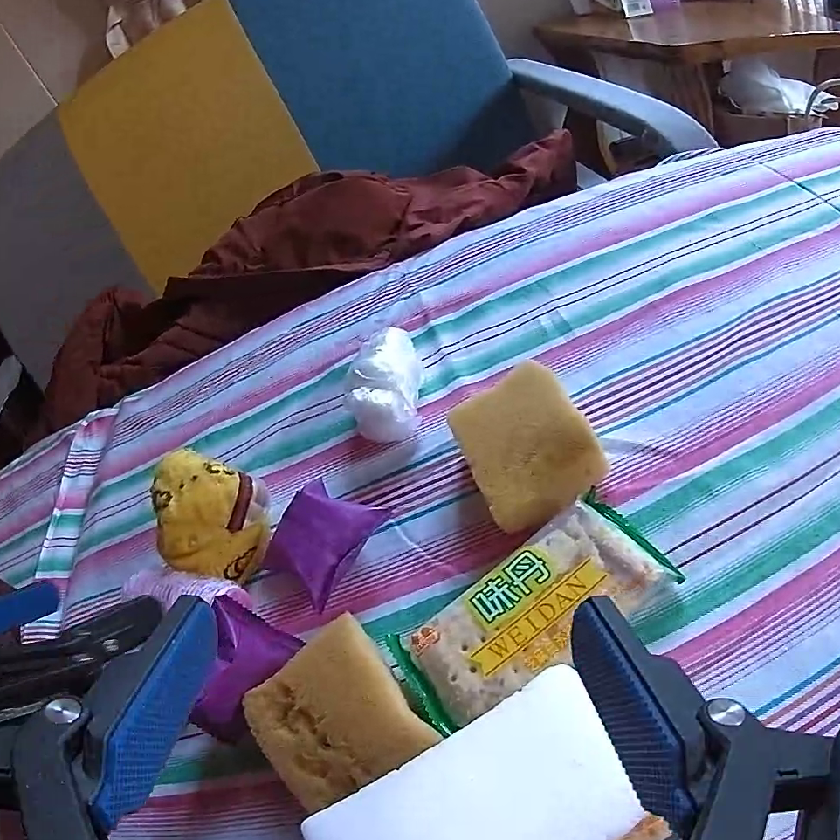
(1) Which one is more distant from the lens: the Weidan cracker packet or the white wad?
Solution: white wad
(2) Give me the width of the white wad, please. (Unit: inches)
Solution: 1.6
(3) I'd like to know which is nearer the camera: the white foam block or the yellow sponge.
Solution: white foam block
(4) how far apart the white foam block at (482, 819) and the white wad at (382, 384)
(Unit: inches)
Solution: 8.7
